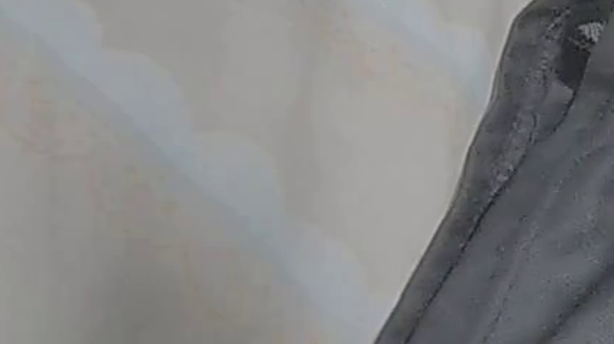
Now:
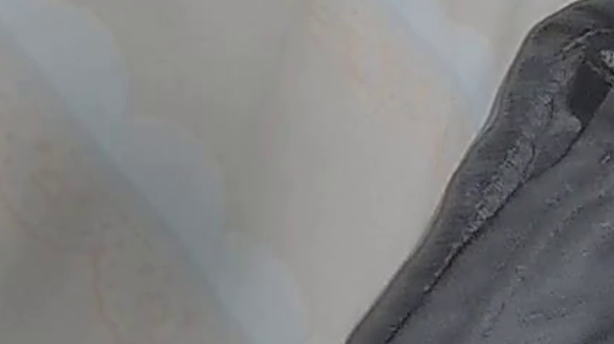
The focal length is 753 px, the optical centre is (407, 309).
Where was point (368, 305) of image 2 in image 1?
[416, 265]
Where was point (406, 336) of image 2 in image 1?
[451, 284]
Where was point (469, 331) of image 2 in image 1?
[505, 273]
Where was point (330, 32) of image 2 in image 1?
[346, 47]
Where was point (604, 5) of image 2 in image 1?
out of view
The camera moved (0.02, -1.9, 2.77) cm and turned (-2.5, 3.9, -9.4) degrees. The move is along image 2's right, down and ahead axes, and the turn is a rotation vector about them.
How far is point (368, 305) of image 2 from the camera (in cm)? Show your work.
Match in image 1: (416, 265)
Lens distortion: small
Without the rotation = (416, 265) rotated by (2.5, -3.9, 9.4) degrees = (375, 230)
Parallax in y = 230 - 305 = -75 px
Pixels from centre = 230 - 309 = -79 px
Depth = (focal length · move down - pixels from centre · move ahead) / parallax = (753 · (-1.9) - (-79) · 2.77) / (-75) = (-1430.7 - (-218.83)) / (-75) = -1211.87 / (-75) = 16.2 cm
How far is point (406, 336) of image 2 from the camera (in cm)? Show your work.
Match in image 1: (451, 284)
Lens distortion: small
Without the rotation = (451, 284) rotated by (2.5, -3.9, 9.4) degrees = (406, 255)
Parallax in y = 255 - 336 = -81 px
Pixels from centre = 255 - 309 = -54 px
Depth = (focal length · move down - pixels from centre · move ahead) / parallax = (753 · (-1.9) - (-54) · 2.77) / (-81) = (-1430.7 - (-149.58)) / (-81) = -1281.12 / (-81) = 15.8 cm
